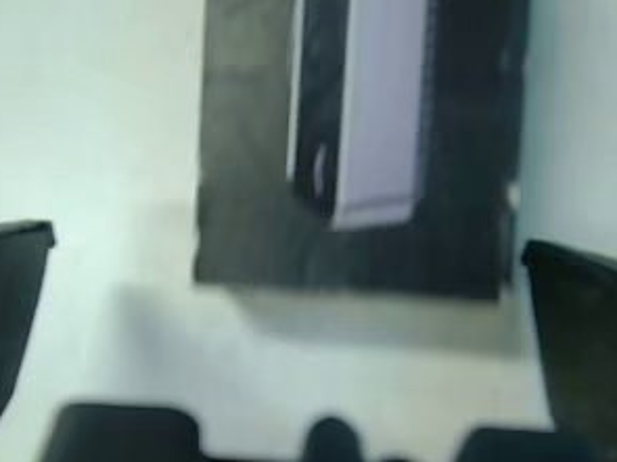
> So how far away from us is pixel (x=210, y=383) in this picture in millimeters?
131 mm
> Work out how far pixel (x=216, y=256) is from the lid seen at (x=373, y=28). Give it in millimeters.
54 mm
> I'd like the distance from the camera to the lid seen at (x=373, y=28). Give it in millimeters.
124 mm
> How do pixel (x=239, y=205) and pixel (x=157, y=203) compare, which is closer to the camera?
Pixel (x=239, y=205)
> Is it more than 260 mm from the camera to pixel (x=42, y=53)? Write 1 for yes and 0 for no.
0
> is pixel (x=216, y=256) further away than 80 mm from cam
Write 1 for yes and 0 for no.
1
> Camera-wise, pixel (x=67, y=136) or pixel (x=496, y=237), which is closer?
Pixel (x=496, y=237)
